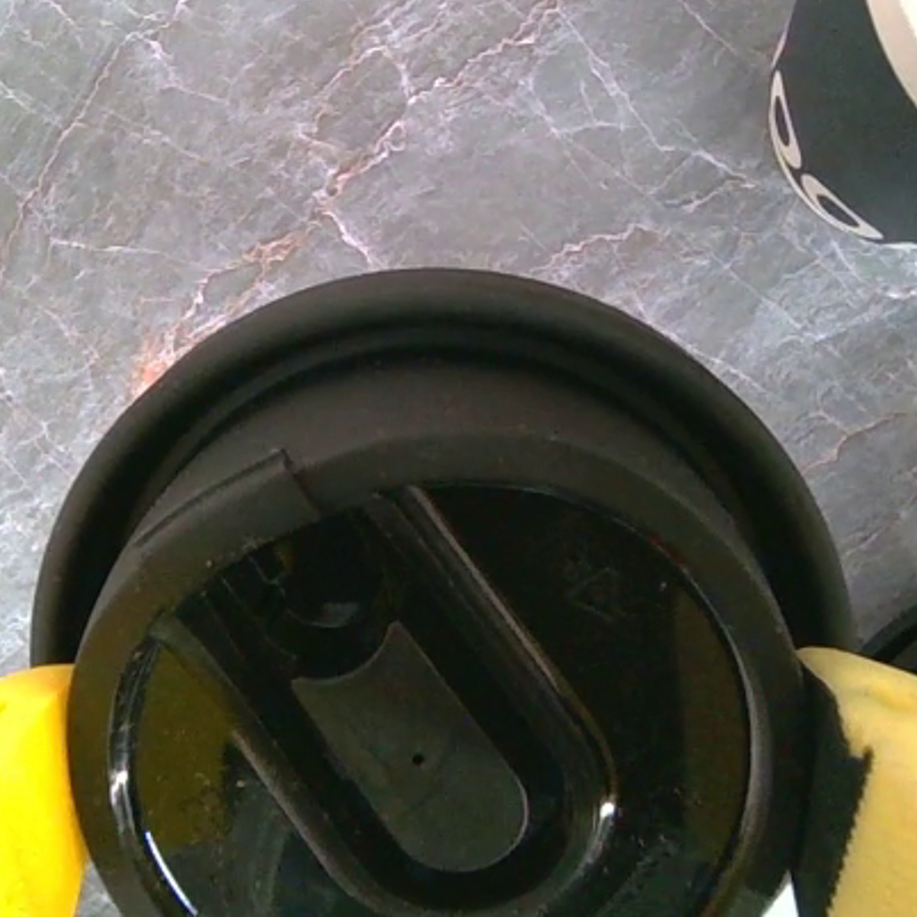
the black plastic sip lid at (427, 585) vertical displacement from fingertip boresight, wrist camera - 2.1 cm up.
